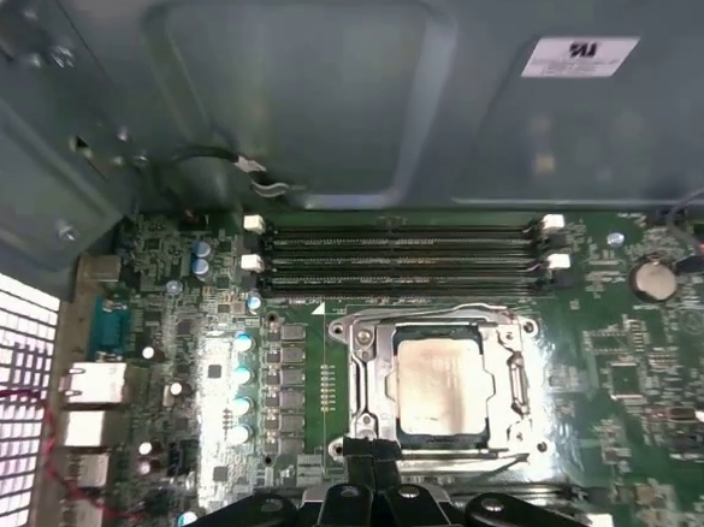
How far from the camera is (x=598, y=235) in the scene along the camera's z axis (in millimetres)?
256

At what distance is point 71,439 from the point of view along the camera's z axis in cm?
18.9

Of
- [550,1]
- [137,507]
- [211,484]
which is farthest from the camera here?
[211,484]

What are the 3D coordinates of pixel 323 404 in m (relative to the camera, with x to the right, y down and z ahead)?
(-0.014, 0.067, 0.224)

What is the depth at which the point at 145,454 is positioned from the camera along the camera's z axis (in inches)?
8.06

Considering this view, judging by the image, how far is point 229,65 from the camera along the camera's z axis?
0.516 ft

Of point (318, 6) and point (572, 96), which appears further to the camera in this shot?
point (572, 96)

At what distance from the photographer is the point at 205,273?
0.775ft

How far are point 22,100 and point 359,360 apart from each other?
0.16 metres

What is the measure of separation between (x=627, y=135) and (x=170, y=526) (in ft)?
0.84

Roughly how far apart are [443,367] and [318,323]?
2.52 inches

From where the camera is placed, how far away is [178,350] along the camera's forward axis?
0.754ft

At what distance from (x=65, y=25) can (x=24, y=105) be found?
0.03m

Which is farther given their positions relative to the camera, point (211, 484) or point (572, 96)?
point (211, 484)

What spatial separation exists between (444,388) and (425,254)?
6.8 centimetres

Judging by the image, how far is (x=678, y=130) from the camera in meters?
0.19

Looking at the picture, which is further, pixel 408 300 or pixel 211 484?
pixel 408 300

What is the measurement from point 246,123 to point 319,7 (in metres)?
0.07

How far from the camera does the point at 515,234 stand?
9.90 inches

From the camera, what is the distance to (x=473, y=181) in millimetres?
231

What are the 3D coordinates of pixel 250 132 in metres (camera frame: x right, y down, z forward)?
(-0.041, -0.053, 0.194)

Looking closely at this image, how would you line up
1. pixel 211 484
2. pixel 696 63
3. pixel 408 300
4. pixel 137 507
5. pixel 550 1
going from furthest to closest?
pixel 408 300
pixel 211 484
pixel 137 507
pixel 696 63
pixel 550 1

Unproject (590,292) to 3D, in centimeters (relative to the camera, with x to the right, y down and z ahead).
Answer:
(12.2, 1.5, 24.6)
